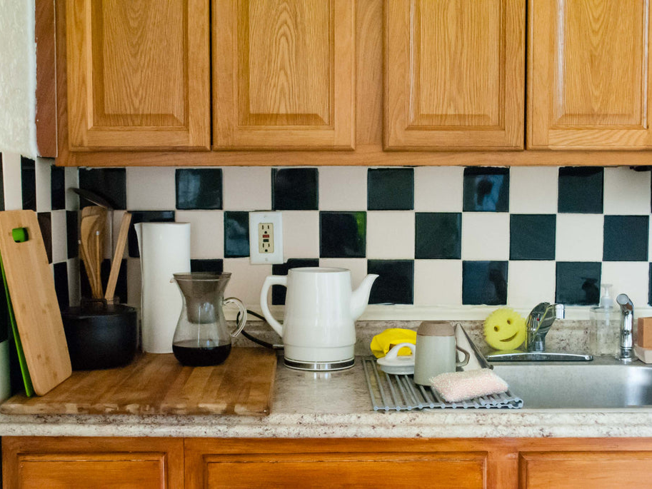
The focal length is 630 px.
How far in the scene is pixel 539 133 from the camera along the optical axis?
1539 mm

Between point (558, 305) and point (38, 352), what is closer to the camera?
point (38, 352)

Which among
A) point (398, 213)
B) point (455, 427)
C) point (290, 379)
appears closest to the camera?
point (455, 427)

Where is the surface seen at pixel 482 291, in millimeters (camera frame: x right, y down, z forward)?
(467, 141, 1901)

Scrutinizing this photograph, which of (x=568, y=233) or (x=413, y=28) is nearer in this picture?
(x=413, y=28)

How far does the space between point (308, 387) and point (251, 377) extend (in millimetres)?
138

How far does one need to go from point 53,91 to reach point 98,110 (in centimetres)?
12

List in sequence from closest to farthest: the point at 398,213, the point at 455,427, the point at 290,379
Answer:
1. the point at 455,427
2. the point at 290,379
3. the point at 398,213

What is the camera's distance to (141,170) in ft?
6.14

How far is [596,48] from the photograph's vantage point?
1.53m

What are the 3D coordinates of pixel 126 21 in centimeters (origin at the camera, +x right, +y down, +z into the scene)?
(-48, -54, 153)

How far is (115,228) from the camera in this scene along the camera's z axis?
1886 mm

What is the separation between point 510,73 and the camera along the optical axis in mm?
1531

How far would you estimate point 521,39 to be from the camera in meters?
1.53

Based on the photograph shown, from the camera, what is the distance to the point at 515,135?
154 centimetres

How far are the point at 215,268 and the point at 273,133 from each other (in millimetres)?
541

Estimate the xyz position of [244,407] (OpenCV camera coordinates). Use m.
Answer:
(-0.17, 0.34, 1.30)

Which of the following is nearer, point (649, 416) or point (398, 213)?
point (649, 416)

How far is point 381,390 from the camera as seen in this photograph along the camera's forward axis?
57.4 inches

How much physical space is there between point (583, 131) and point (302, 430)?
3.16 feet

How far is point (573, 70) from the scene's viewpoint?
154 cm

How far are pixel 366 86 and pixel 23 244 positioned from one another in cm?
88

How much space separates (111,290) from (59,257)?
163 mm
